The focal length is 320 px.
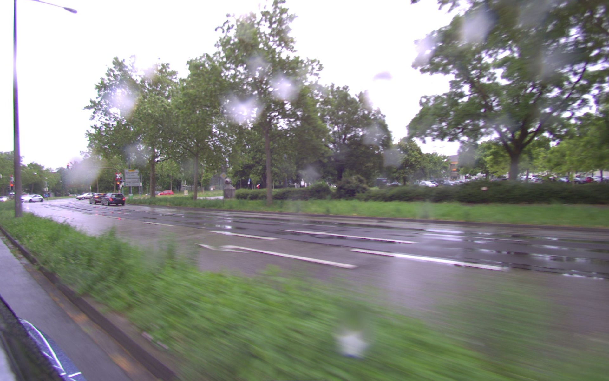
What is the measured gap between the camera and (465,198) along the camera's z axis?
70.5 ft

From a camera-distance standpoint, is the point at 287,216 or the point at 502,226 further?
the point at 287,216

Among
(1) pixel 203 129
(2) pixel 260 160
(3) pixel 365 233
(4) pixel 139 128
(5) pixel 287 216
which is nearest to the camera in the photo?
(3) pixel 365 233

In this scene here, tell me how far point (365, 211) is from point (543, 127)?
18.6m

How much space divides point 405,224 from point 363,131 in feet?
67.4

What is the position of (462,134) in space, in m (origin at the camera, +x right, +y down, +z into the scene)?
(13.30, -4.40, 25.87)

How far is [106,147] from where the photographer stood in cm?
3796

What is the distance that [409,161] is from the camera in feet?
183

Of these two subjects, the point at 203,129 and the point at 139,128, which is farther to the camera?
the point at 139,128

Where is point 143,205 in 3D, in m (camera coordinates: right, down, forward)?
(-17.79, 1.78, 36.09)

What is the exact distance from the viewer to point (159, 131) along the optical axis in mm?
29517

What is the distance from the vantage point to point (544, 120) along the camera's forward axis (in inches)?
1096

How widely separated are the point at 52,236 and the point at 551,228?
50.2ft

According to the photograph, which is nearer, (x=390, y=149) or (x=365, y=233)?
(x=365, y=233)

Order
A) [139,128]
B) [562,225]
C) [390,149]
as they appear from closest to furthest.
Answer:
[562,225] < [390,149] < [139,128]

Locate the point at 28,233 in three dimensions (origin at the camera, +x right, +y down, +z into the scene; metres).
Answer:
(-8.31, 1.30, 9.68)

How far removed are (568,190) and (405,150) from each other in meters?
40.1

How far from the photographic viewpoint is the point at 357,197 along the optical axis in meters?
27.6

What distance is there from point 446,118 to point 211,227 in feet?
55.8

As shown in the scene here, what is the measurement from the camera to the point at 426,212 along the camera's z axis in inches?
548

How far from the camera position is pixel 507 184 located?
20525 millimetres

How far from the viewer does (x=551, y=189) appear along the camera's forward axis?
18.6 m

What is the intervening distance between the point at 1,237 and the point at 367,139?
26059mm
